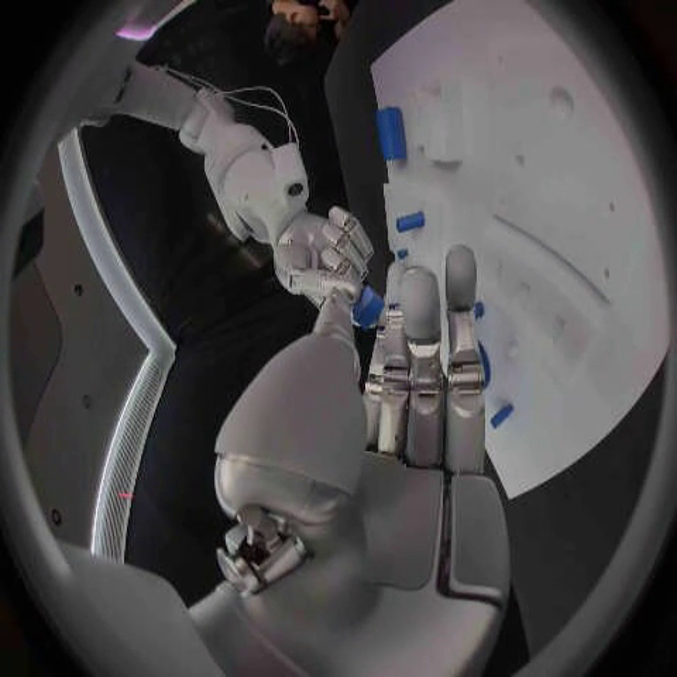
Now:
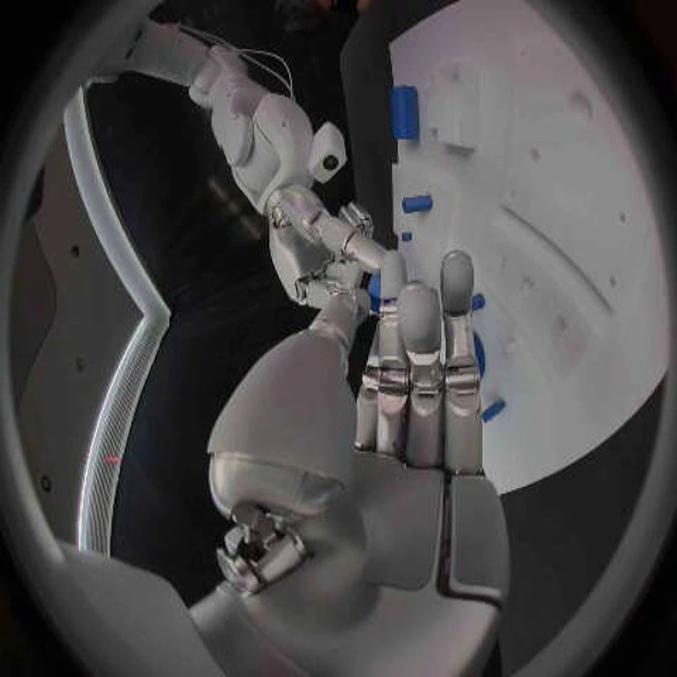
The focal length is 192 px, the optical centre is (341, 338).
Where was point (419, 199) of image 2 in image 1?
[412, 217]
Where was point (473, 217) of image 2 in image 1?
[465, 229]
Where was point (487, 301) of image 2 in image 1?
[486, 308]
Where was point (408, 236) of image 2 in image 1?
[404, 252]
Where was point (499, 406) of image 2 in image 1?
[508, 410]
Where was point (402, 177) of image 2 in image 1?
[394, 196]
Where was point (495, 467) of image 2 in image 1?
[507, 471]
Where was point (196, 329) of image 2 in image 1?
[201, 361]
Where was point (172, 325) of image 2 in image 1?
[178, 358]
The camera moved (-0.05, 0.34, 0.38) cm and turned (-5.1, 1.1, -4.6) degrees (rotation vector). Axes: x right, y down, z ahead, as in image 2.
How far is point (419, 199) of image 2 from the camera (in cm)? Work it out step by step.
Same point in image 1: (412, 217)
Lens distortion: too large to triangulate
Estimated depth ≈ 19.4 cm
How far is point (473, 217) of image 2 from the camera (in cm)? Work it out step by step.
Same point in image 1: (465, 229)
Lens distortion: too large to triangulate
Estimated depth ≈ 14.9 cm
